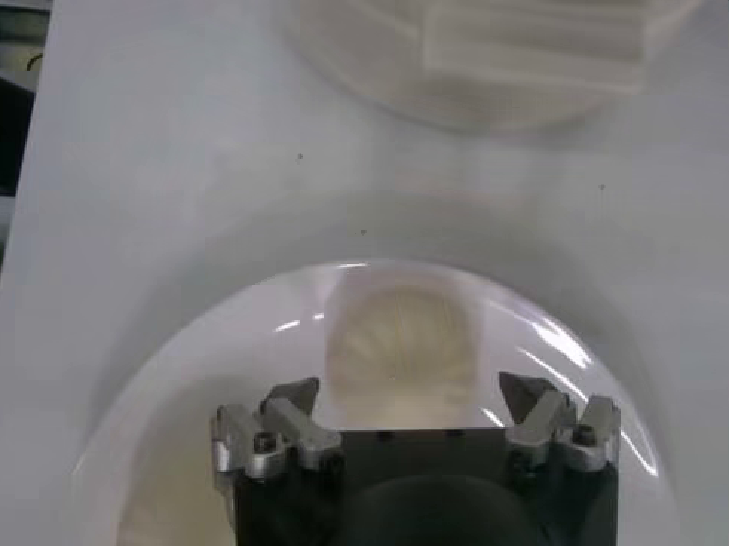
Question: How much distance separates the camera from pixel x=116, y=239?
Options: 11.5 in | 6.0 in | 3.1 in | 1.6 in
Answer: 11.5 in

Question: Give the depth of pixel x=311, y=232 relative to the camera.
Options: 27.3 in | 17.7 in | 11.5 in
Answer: 11.5 in

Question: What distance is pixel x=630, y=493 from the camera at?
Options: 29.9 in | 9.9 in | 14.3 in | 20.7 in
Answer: 9.9 in

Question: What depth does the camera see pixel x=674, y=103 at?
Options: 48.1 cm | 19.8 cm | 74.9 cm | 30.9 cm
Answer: 30.9 cm

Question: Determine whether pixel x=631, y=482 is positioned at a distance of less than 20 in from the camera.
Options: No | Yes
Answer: Yes

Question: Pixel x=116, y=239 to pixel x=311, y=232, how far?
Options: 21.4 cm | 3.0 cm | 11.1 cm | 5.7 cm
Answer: 11.1 cm

